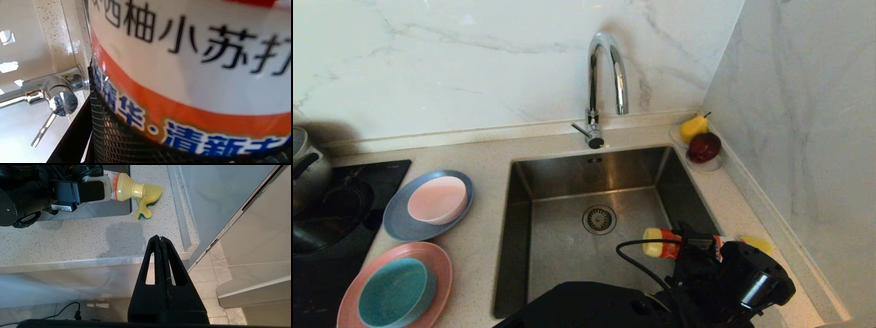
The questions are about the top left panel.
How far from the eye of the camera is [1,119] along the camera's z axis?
477 millimetres

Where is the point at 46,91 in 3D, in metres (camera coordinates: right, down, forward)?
(-0.171, 0.018, 0.421)

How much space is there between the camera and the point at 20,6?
43.4 cm

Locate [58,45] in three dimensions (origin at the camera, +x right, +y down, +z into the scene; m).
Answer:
(-0.169, -0.070, 0.482)

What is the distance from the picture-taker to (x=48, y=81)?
1.431ft

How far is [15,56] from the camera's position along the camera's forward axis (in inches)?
17.94

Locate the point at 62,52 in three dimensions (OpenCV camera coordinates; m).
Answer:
(-0.163, -0.057, 0.490)

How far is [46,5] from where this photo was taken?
0.448 meters

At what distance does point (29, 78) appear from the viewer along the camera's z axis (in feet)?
1.576

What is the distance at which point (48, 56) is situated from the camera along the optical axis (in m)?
0.485

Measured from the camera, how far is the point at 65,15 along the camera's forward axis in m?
0.461

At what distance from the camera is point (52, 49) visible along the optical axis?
1.578 feet
